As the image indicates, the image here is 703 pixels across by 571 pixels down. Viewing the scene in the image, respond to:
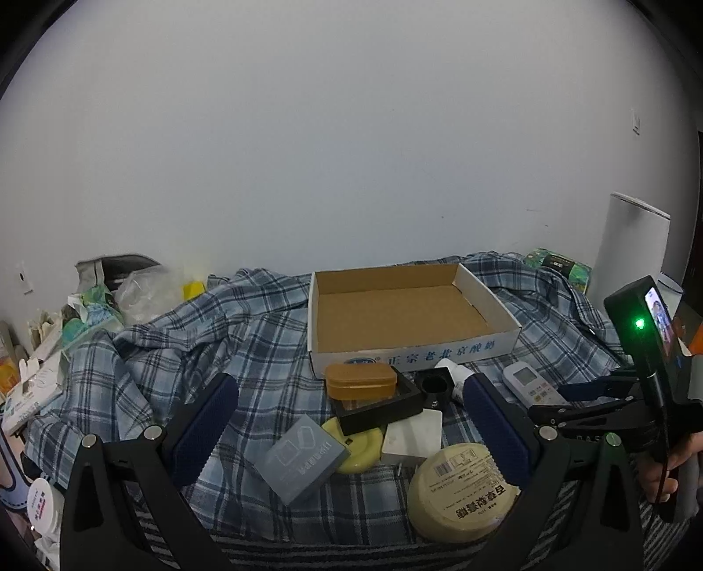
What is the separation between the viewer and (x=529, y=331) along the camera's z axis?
12.36 inches

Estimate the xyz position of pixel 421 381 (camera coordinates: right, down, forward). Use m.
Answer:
(0.060, 0.073, 0.219)

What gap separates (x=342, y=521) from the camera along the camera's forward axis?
14.3cm

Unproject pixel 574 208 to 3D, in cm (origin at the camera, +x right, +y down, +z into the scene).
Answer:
(62.2, -24.5, 52.8)

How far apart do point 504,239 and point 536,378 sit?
1.355 feet

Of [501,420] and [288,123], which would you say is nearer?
[501,420]

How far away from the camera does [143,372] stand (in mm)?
224

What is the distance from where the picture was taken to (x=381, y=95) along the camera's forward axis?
1.174 feet

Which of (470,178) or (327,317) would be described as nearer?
(327,317)

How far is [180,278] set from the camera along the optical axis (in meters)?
0.393

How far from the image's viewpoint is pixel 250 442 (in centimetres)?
20.7

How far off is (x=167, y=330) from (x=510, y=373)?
0.409 metres

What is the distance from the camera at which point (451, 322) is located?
34.9 centimetres

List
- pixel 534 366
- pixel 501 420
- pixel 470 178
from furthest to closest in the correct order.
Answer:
1. pixel 470 178
2. pixel 534 366
3. pixel 501 420

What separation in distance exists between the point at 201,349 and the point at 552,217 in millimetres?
789

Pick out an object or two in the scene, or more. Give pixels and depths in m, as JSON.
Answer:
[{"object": "remote", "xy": [530, 387], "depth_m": 0.218}, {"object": "white block", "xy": [413, 435], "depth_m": 0.189}, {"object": "cream round tin", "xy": [462, 492], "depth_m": 0.120}, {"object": "tray", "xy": [409, 352], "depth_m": 0.255}, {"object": "yellow disc", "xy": [363, 444], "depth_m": 0.197}, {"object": "grey box", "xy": [303, 459], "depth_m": 0.168}]

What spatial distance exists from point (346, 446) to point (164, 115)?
1.779 feet

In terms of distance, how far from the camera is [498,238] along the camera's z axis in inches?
21.08
